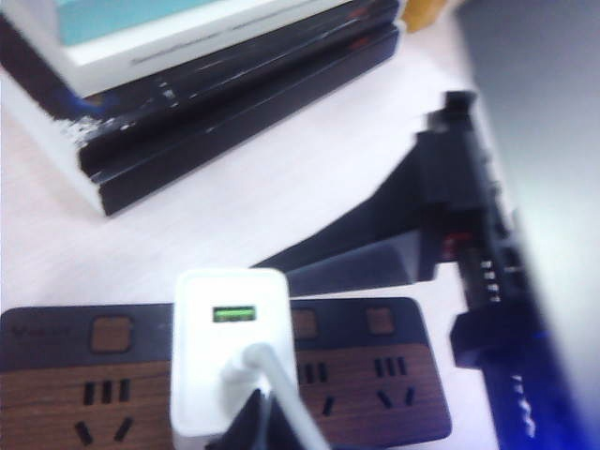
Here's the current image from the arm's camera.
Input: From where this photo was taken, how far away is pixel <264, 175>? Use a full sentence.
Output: Pixel <264, 175> is at a depth of 28.2 centimetres.
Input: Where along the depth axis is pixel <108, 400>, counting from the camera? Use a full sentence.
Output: Pixel <108, 400> has a depth from the camera of 16.6 centimetres.
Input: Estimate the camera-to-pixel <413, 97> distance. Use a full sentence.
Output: From the viewpoint of this photo, pixel <413, 97> is 37.2 centimetres away.
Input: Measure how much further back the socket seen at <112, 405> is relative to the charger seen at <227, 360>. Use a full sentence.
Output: Compared with the charger seen at <227, 360>, the socket seen at <112, 405> is farther from the lens by 5.1 centimetres.
